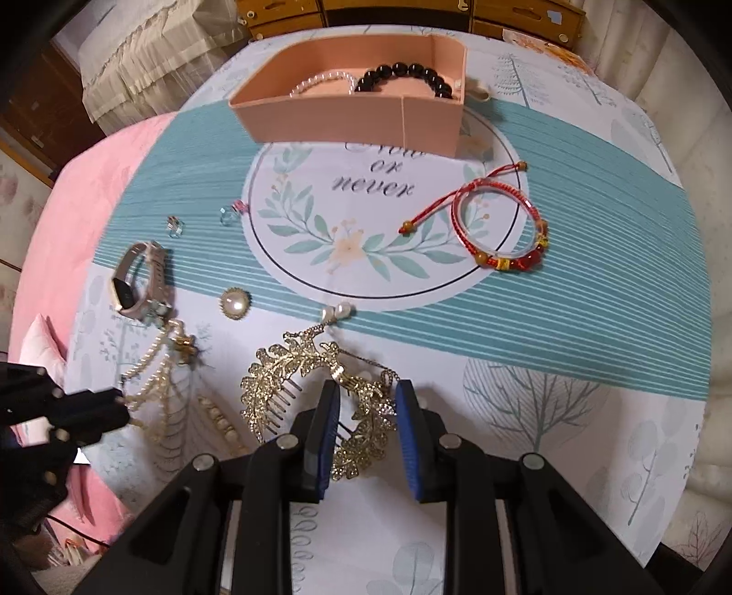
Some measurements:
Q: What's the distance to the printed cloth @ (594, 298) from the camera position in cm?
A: approx. 13.3 centimeters
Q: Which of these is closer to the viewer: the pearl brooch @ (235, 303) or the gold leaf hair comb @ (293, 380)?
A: the gold leaf hair comb
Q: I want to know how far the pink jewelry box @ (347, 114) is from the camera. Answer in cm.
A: approx. 15.1 centimeters
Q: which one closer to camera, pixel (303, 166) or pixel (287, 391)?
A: pixel (287, 391)
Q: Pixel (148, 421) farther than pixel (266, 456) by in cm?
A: approx. 8.5 centimeters
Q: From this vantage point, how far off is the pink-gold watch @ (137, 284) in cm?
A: approx. 18.4 centimeters
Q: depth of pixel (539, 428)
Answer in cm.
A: approx. 12.4 centimeters
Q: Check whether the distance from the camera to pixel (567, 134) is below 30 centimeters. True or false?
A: true
